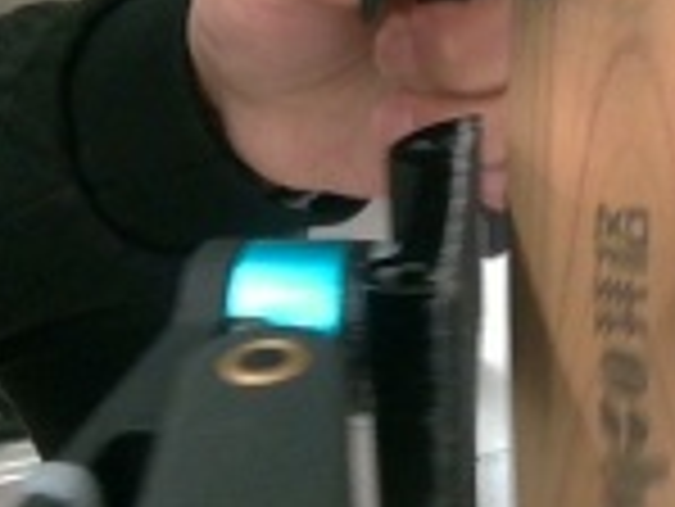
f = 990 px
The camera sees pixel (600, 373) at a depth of 8.6 cm.
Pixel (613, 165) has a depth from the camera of 8.0 cm.
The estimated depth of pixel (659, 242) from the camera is 8.1 cm.
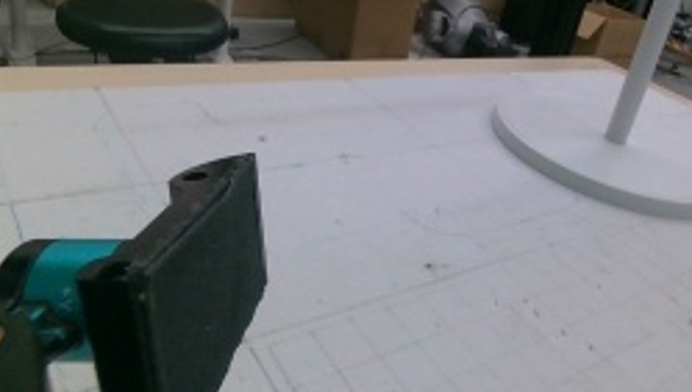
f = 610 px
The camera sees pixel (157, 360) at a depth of 6.9 cm.
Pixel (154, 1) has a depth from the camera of 130.3 cm.
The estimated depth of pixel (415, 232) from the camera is 34.3 cm.
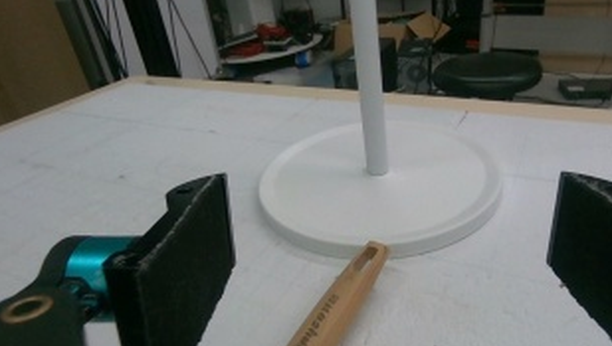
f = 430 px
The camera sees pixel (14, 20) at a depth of 184.4 cm.
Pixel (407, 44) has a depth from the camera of 196.8 cm.
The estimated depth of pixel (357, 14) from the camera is 30.7 cm.
